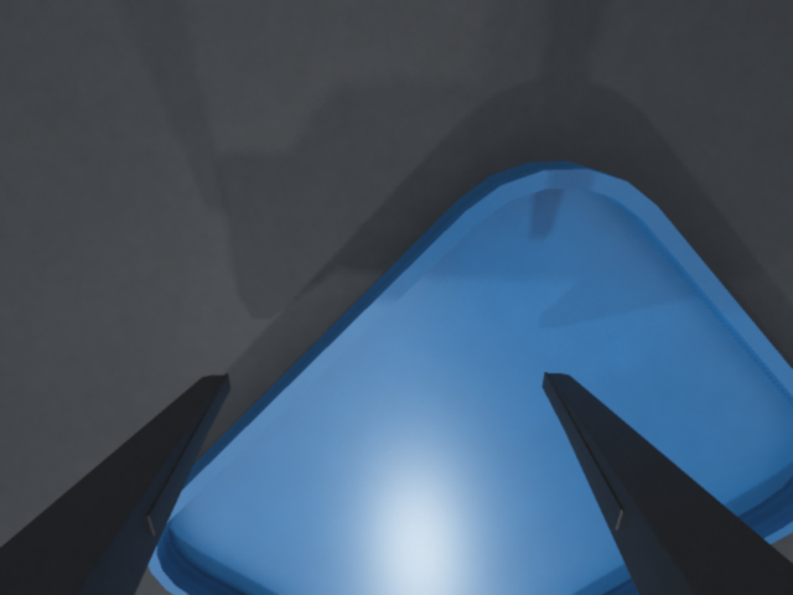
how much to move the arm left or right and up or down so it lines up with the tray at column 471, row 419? Right by 1.1 inches, down by 1.2 inches.
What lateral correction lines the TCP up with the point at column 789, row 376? Right by 4.5 inches.
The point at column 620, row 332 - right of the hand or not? Yep.
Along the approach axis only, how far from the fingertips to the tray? Approx. 0.9 inches.
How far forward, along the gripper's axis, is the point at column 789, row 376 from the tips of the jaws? Approx. 0.4 inches.
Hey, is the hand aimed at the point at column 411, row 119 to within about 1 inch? Nope.
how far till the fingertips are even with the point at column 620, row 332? Approx. 0.9 inches.
